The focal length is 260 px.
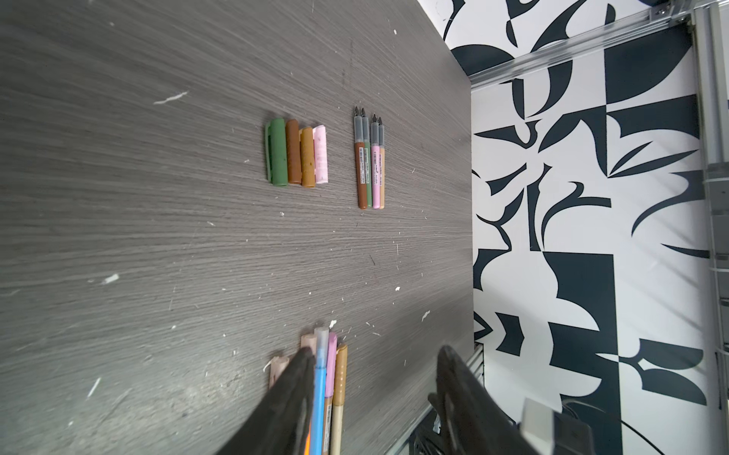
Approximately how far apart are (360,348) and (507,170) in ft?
2.054

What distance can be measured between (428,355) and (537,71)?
0.732 meters

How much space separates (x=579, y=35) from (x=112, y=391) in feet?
3.116

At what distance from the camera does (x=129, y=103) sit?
163 mm

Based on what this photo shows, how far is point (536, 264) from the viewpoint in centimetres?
66.6

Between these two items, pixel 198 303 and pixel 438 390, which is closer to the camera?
pixel 438 390

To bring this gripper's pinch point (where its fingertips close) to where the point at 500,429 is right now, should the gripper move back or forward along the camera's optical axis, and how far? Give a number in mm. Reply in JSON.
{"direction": "back", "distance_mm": 35}

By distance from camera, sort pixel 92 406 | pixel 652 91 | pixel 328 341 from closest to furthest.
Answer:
pixel 92 406 < pixel 328 341 < pixel 652 91

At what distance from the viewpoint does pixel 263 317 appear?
8.95 inches

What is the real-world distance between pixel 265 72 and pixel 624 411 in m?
0.887

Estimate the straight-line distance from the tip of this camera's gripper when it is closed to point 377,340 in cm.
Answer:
28.5

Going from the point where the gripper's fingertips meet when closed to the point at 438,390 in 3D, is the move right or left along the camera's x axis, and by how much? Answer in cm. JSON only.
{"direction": "right", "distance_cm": 2.5}

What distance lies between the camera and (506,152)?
72.8cm

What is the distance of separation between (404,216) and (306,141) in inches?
8.54

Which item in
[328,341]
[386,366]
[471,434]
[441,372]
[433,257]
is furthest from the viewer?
[433,257]

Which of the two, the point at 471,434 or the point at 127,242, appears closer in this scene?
the point at 471,434

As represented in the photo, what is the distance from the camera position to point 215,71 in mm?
203

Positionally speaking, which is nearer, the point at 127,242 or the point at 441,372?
the point at 441,372

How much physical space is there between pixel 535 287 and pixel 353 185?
597 millimetres

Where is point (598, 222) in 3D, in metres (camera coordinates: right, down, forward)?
(0.524, 0.012, 0.594)

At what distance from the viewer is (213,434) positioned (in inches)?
7.64

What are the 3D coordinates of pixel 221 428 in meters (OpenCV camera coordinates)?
(-0.119, 0.154, 0.198)

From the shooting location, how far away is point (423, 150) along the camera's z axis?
0.487 metres

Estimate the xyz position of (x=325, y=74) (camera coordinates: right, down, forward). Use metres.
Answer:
(-0.056, -0.155, 0.296)

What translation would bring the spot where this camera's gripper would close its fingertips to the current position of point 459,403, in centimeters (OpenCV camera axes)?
(2.5, -0.1, -2.2)

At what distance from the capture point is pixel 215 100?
20.2 centimetres

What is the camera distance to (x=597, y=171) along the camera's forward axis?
1.972ft
